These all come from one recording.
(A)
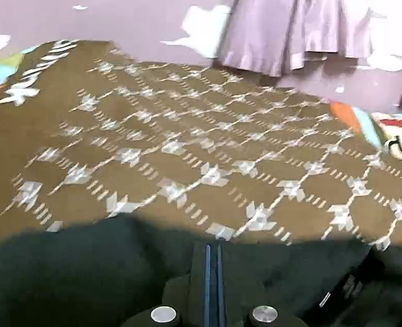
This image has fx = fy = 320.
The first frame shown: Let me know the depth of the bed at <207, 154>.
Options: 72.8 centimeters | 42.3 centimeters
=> 42.3 centimeters
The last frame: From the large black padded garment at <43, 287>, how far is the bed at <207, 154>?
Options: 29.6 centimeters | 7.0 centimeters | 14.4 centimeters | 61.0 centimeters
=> 29.6 centimeters
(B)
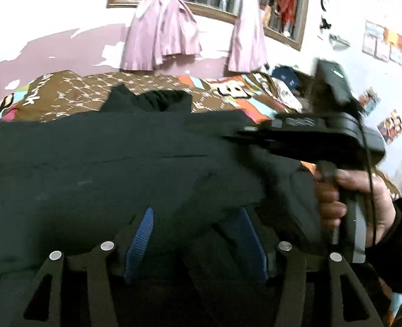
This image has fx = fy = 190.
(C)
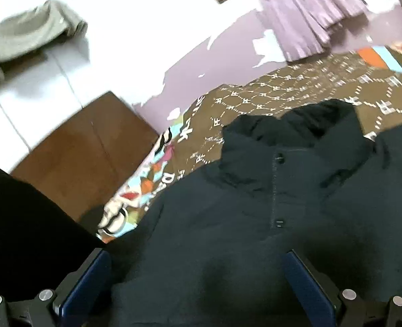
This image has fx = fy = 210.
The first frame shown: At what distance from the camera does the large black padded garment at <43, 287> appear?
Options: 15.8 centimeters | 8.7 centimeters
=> 15.8 centimeters
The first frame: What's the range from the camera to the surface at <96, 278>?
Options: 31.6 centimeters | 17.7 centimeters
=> 17.7 centimeters
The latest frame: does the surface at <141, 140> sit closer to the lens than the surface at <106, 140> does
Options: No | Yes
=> No
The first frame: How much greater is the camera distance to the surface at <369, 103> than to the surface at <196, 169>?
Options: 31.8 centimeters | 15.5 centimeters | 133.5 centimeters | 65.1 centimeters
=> 65.1 centimeters
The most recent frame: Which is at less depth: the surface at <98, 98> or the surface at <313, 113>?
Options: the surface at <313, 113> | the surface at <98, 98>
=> the surface at <313, 113>
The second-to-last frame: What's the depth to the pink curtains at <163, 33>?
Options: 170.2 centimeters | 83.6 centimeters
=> 83.6 centimeters
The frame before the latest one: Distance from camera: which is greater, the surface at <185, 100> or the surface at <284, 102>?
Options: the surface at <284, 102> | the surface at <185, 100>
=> the surface at <284, 102>
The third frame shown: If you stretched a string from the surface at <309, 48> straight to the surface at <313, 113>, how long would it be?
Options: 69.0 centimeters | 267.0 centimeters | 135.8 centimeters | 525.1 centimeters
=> 69.0 centimeters
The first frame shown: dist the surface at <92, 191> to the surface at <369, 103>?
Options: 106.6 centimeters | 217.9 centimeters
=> 106.6 centimeters
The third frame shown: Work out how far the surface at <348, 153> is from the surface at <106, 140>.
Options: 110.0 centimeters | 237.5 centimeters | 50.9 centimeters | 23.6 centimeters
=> 110.0 centimeters
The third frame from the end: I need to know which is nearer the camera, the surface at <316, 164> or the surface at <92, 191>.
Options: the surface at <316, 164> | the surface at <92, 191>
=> the surface at <92, 191>
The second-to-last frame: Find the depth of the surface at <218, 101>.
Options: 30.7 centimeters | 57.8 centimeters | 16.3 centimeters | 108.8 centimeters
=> 57.8 centimeters
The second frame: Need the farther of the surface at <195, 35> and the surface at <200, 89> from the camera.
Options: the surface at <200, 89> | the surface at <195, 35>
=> the surface at <195, 35>
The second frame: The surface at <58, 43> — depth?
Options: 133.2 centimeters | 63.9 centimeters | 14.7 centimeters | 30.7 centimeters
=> 63.9 centimeters
